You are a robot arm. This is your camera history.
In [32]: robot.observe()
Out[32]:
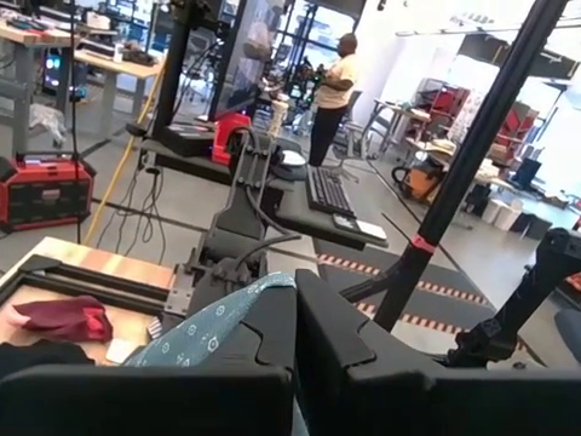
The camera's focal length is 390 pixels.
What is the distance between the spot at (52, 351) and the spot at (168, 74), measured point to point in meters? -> 0.78
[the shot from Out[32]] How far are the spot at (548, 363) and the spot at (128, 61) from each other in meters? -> 3.92
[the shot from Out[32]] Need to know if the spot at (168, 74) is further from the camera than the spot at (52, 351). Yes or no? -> Yes
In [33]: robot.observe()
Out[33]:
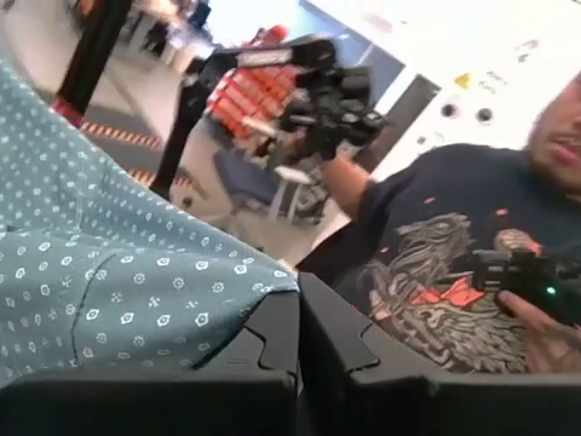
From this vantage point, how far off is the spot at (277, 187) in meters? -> 2.51
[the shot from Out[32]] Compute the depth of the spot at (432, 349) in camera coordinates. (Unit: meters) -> 2.39
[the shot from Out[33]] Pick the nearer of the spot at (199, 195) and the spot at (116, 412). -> spot at (116, 412)
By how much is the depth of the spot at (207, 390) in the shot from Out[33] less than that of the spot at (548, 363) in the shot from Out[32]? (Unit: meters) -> 2.49
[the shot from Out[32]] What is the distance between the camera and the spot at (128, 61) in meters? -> 3.41
